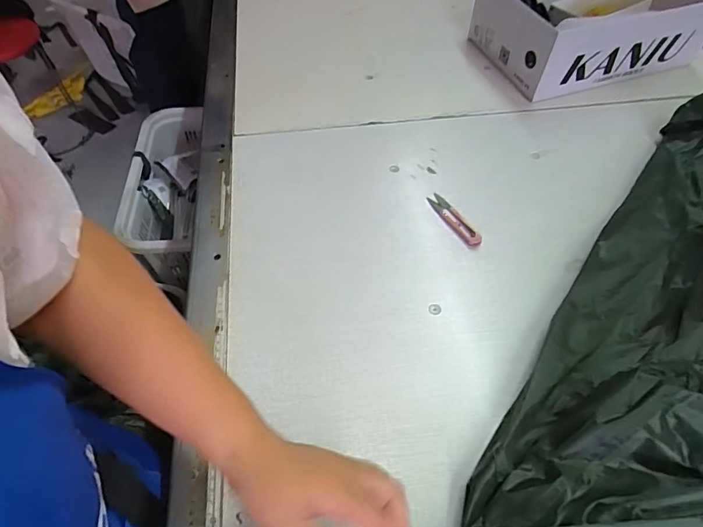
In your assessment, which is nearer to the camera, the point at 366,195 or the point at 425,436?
the point at 425,436

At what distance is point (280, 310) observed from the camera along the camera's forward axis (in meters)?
0.53

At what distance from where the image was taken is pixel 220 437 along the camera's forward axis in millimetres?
311

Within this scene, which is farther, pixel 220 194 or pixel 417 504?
pixel 220 194

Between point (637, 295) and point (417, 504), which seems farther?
point (637, 295)

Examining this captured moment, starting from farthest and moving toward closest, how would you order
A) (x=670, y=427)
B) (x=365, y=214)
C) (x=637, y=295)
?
(x=365, y=214), (x=637, y=295), (x=670, y=427)

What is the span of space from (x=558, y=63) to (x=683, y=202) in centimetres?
31.6

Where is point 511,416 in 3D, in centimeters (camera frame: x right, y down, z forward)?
(15.1, 14.5, 42.6)

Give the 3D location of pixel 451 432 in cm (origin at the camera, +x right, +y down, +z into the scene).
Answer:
(10.0, 16.8, 44.7)

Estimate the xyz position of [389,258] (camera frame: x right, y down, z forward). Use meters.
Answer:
(0.048, -0.006, 0.574)

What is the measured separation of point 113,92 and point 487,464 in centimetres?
222.8

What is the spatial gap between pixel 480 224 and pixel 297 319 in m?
0.28

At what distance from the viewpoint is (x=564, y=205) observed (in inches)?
24.94

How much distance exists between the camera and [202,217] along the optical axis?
0.60 metres

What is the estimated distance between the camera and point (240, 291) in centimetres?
54.3

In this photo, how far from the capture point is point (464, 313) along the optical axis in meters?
0.53

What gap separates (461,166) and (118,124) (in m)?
1.84

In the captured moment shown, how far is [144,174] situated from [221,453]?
3.965ft

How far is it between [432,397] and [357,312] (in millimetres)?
127

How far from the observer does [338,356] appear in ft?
1.62

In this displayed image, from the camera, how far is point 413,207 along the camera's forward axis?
2.066ft

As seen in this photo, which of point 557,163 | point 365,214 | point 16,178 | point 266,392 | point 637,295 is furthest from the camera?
point 557,163

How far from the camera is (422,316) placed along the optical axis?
1.724 ft
